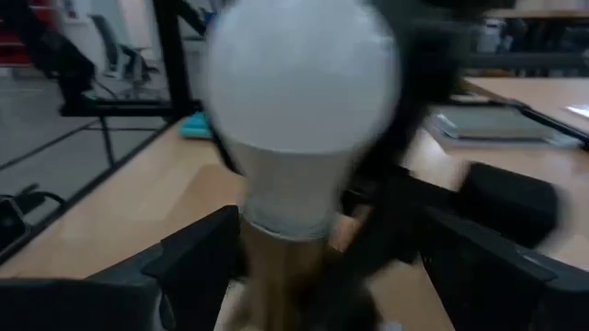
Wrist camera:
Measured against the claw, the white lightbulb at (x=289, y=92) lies left.
